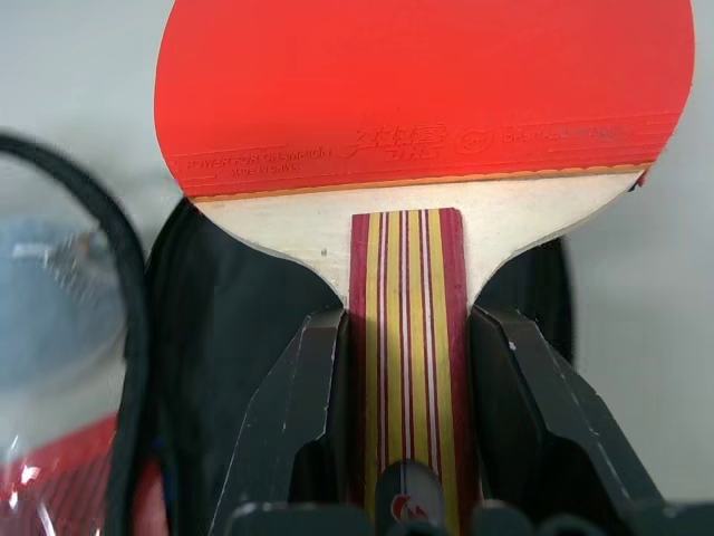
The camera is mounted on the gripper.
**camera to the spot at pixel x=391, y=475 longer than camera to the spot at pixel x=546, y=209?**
no

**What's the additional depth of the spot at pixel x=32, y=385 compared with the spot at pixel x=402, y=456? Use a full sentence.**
In this image, the spot at pixel x=32, y=385 is behind the spot at pixel x=402, y=456 by roughly 0.095 metres.

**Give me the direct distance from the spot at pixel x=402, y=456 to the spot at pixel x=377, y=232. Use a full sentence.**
The distance separating the spot at pixel x=402, y=456 and the spot at pixel x=377, y=232 is roughly 0.046 metres.

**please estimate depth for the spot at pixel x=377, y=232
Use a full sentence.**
The spot at pixel x=377, y=232 appears at a camera distance of 0.099 metres.

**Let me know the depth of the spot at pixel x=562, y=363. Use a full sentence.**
Relative to the camera, the spot at pixel x=562, y=363 sits at a depth of 0.068 metres.

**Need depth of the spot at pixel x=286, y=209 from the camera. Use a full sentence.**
In this image, the depth of the spot at pixel x=286, y=209 is roughly 0.109 metres.

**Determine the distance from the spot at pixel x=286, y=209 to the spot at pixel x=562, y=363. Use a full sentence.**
The segment joining the spot at pixel x=286, y=209 and the spot at pixel x=562, y=363 has a length of 0.070 metres.

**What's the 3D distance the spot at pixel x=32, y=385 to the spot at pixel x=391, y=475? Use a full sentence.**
A straight line from the spot at pixel x=32, y=385 to the spot at pixel x=391, y=475 would be 0.165 metres long.

